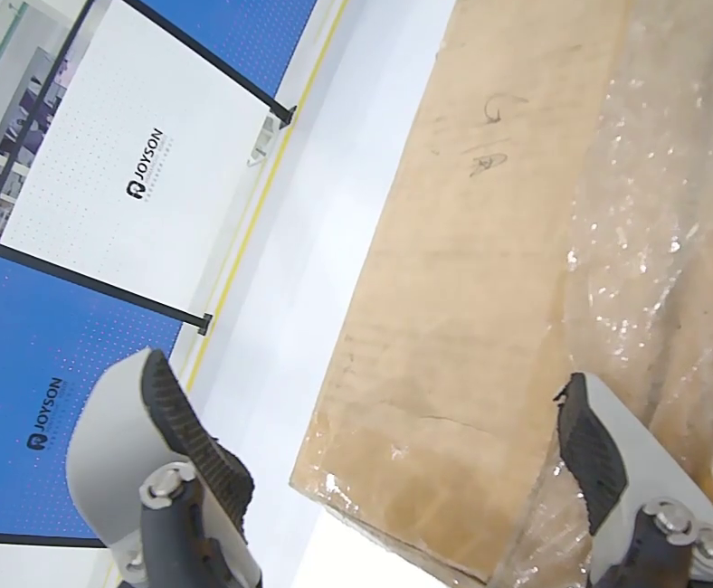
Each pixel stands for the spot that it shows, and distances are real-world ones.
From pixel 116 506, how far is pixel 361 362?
0.294 feet

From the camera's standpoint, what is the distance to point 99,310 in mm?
2495

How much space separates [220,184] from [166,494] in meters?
2.96

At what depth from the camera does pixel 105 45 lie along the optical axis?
2475mm

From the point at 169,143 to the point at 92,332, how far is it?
1128 millimetres

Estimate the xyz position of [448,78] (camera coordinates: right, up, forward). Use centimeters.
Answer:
(3.7, 8.7, 18.6)

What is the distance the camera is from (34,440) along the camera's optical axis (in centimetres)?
234.3

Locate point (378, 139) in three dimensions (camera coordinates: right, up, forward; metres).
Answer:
(0.102, 0.673, 2.035)

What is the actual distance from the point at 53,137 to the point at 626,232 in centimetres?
283.8

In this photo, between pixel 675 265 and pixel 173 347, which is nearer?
pixel 675 265

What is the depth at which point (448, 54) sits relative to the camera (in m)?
0.19

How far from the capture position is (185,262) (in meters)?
2.74

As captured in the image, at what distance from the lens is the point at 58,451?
7.893ft

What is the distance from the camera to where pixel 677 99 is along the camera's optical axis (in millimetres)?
117

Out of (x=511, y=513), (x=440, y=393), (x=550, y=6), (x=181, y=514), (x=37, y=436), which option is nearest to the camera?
(x=181, y=514)

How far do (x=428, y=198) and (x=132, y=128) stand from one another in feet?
9.23

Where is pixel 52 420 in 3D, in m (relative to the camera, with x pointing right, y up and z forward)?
(-1.645, -0.674, 2.384)

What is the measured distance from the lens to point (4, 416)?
2.27 m

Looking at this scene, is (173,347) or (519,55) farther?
(173,347)

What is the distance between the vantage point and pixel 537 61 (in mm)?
155

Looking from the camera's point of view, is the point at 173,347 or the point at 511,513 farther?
the point at 173,347

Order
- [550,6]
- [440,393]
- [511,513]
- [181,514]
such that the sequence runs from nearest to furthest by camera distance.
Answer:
[181,514] → [511,513] → [440,393] → [550,6]

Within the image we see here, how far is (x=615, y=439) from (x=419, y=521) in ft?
0.19
